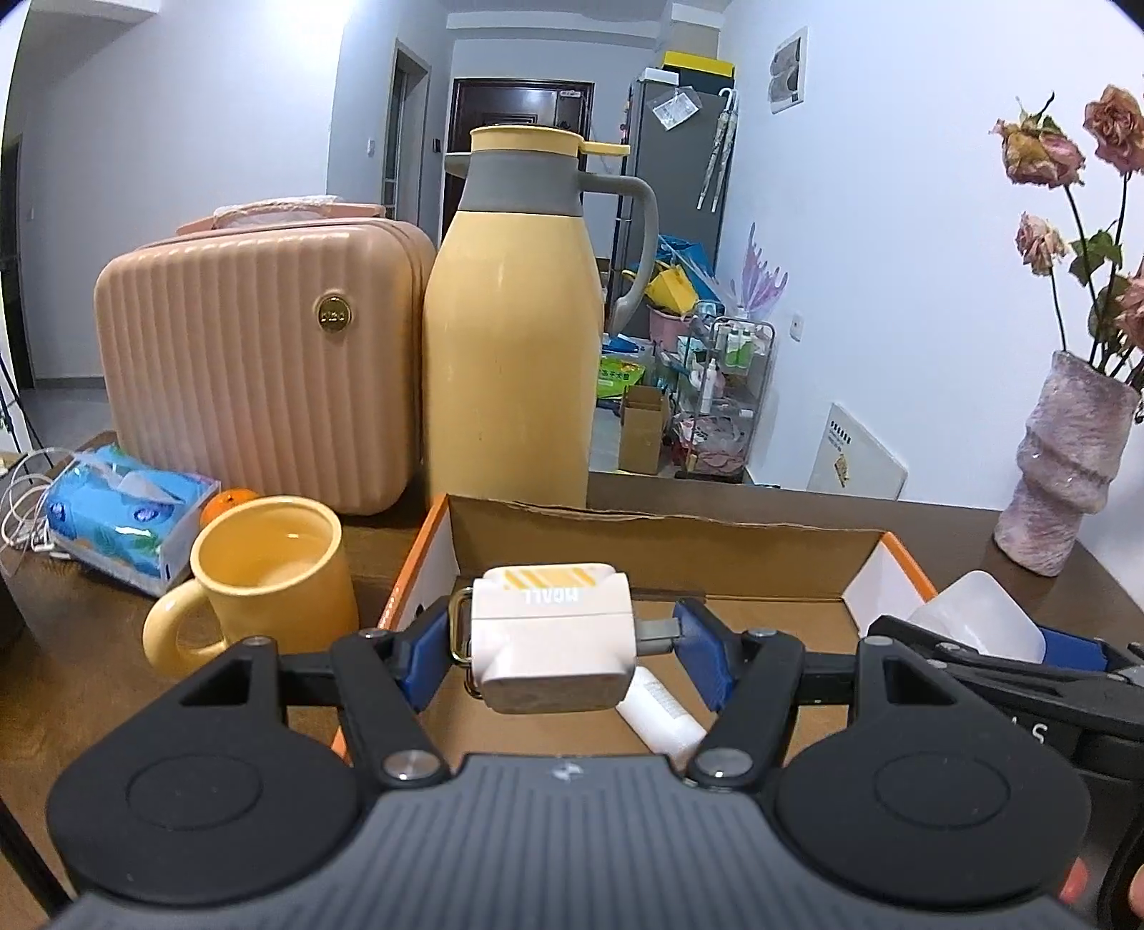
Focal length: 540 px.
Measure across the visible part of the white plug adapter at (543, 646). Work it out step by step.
True size ≈ 4.1 cm
Edge pixels: (540, 565), (547, 713)
Size in pixels = √((547 − 540)² + (713 − 565)²) = 148 px
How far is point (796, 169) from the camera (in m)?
1.621
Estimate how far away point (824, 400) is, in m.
1.475
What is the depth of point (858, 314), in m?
1.280
